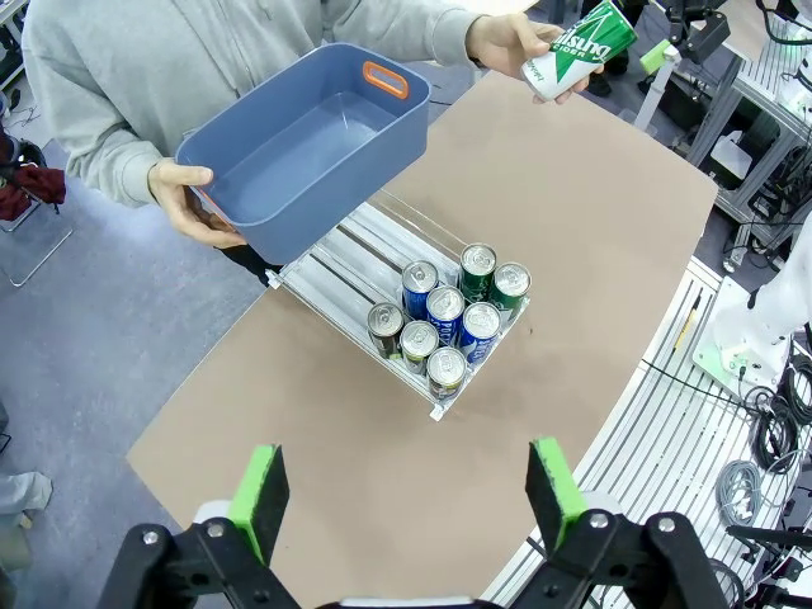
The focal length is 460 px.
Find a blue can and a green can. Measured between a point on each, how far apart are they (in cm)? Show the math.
Blue can: pixel (447, 303), depth ≈ 60.7 cm
Green can: pixel (477, 260), depth ≈ 63.0 cm
Difference across the image ≈ 7.5 cm
Depth difference = 63.0 - 60.7 = 2.3 cm
Distance = √(difference across the image² + depth difference²) = √(7.5² + 2.3²) = 7.8 cm
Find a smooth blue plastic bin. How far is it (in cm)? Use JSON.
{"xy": [322, 133], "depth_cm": 58.4}
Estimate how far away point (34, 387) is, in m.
1.614
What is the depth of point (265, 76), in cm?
61.8
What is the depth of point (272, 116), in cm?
55.3
